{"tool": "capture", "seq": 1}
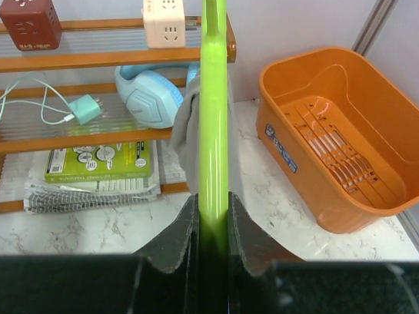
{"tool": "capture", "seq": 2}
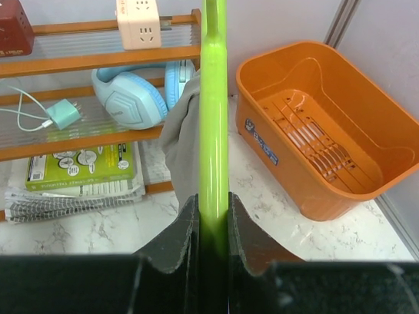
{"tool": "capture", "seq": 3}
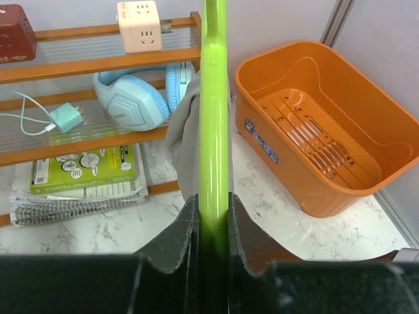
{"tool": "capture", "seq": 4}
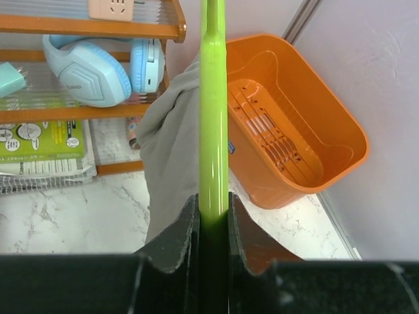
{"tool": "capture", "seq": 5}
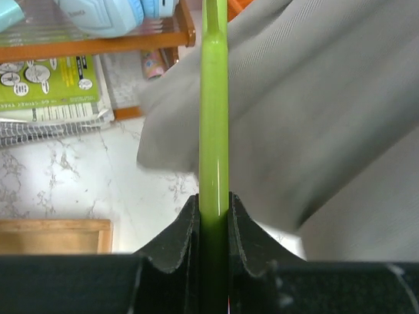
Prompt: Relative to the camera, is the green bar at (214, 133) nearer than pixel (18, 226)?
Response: Yes

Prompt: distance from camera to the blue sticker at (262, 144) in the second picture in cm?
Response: 64 cm

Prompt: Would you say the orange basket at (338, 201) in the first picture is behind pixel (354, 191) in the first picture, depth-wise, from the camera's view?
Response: No

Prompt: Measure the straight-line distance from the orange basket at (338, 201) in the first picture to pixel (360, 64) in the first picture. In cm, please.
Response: 36 cm

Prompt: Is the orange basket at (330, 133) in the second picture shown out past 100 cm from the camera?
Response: No

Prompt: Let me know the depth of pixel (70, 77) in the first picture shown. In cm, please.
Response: 60 cm

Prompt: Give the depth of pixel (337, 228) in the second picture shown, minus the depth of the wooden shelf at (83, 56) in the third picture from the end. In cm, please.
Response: 16 cm

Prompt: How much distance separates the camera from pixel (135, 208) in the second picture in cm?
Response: 63 cm

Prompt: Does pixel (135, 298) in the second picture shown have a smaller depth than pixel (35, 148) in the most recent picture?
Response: Yes

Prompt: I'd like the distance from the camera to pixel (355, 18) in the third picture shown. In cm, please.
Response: 69 cm

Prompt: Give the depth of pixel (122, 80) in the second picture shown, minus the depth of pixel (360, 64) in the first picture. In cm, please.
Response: -19 cm

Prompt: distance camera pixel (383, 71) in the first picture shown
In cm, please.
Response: 69 cm

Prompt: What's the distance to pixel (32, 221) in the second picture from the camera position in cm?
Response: 59 cm

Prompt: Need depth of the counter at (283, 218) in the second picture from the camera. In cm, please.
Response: 64 cm

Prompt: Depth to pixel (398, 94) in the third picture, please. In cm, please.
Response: 64 cm

